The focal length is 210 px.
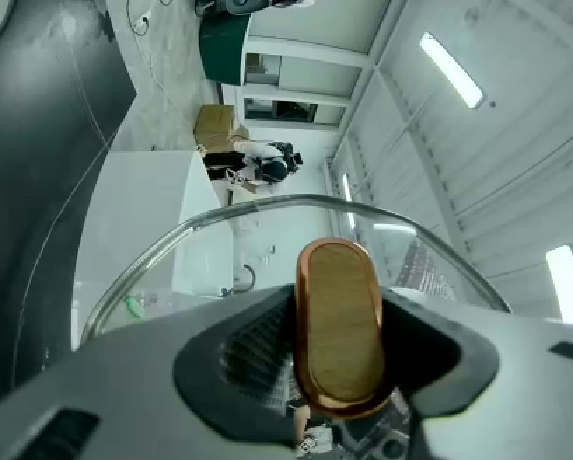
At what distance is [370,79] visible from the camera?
2.917 m

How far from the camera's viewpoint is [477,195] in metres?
1.488

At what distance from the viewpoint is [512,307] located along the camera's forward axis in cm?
121.0

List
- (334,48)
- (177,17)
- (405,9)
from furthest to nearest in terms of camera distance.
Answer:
(334,48)
(405,9)
(177,17)

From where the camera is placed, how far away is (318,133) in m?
4.266

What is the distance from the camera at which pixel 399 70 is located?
226.5cm

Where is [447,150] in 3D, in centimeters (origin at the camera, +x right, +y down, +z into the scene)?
(175.0, -81.4, 175.9)

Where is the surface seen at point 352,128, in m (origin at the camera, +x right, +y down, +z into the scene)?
(1.344, -2.134, 3.939)

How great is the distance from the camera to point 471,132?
1.389 metres

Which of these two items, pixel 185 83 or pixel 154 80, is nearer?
pixel 154 80

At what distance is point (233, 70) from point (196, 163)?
2114 millimetres

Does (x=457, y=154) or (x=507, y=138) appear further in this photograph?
(x=457, y=154)

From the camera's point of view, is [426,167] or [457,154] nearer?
[457,154]

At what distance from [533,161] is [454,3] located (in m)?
2.027

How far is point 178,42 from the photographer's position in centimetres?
149.1

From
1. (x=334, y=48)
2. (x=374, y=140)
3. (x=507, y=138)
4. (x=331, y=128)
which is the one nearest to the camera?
(x=507, y=138)

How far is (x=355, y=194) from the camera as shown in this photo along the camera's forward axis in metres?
3.882

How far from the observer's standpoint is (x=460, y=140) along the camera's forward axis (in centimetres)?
155.7

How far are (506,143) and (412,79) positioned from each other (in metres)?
1.725

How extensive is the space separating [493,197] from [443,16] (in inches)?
88.06

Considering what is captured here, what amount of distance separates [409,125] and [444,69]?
0.918 metres

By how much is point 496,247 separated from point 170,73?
3.394m

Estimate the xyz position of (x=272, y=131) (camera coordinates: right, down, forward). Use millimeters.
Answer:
(-357, -2041, 4152)
